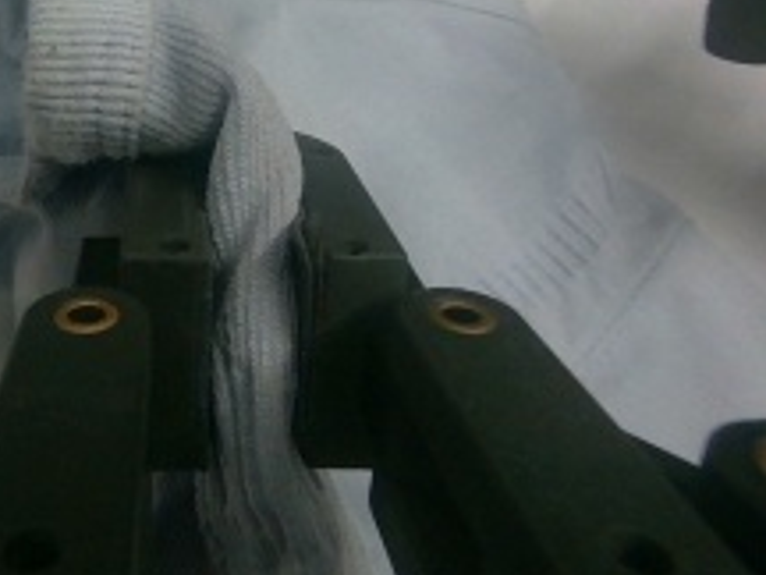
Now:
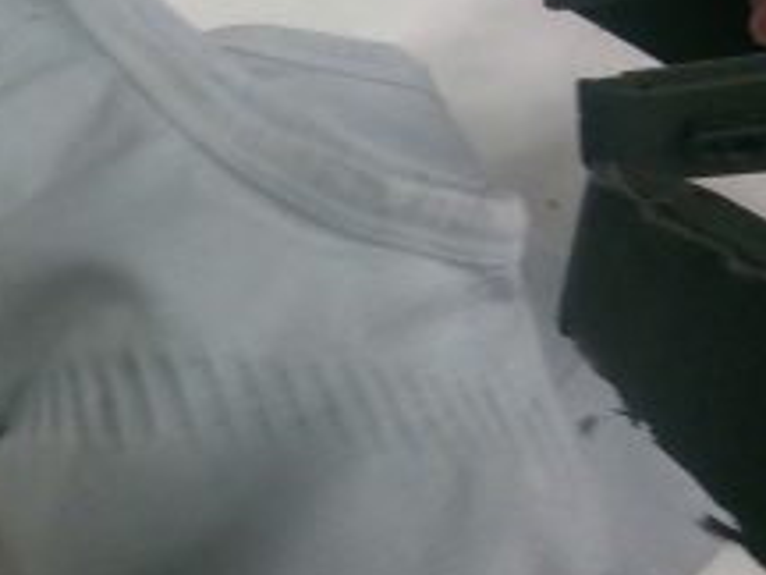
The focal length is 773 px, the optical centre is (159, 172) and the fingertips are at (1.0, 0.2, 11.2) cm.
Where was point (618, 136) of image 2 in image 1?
[744, 20]
